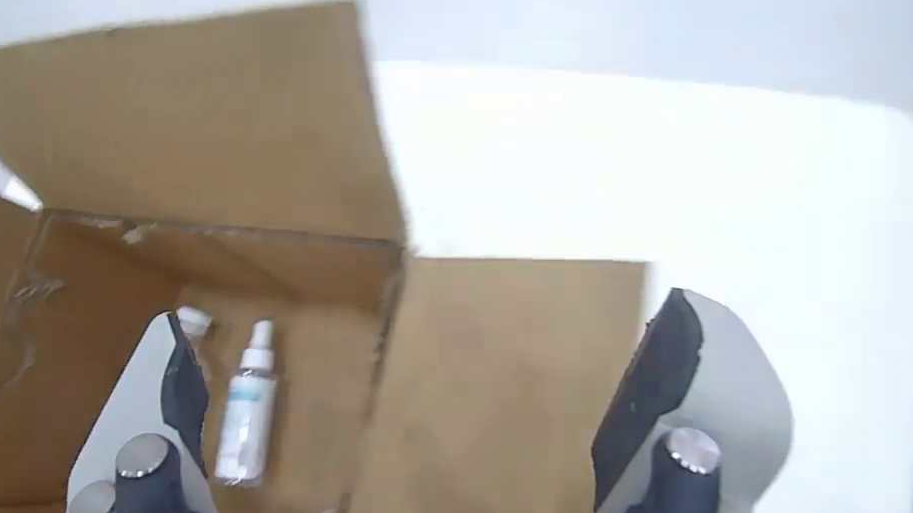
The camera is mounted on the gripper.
<question>How much is the width of the spray bottle?
a: 2.5 cm
b: 4.1 cm</question>
<answer>b</answer>
<question>how long the spray bottle in real life
a: 9.4 cm
b: 14.0 cm
c: 21.0 cm
d: 6.3 cm</question>
<answer>b</answer>
